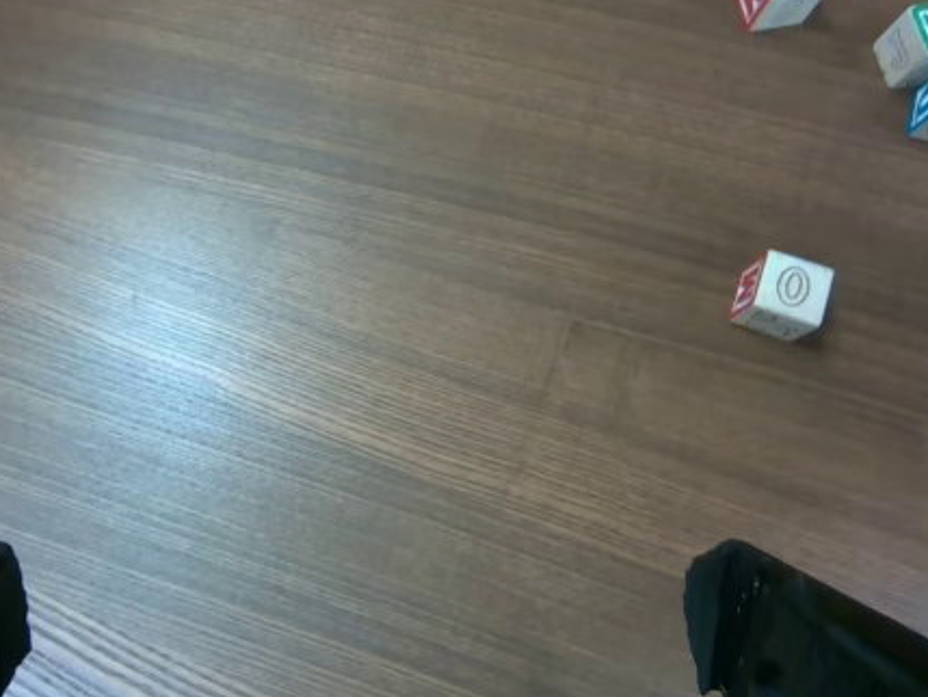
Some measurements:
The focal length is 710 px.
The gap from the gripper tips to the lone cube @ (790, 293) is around 31.3 cm.
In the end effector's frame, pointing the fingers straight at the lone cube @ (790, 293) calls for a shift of 20.0 cm right and 5.7 cm down.
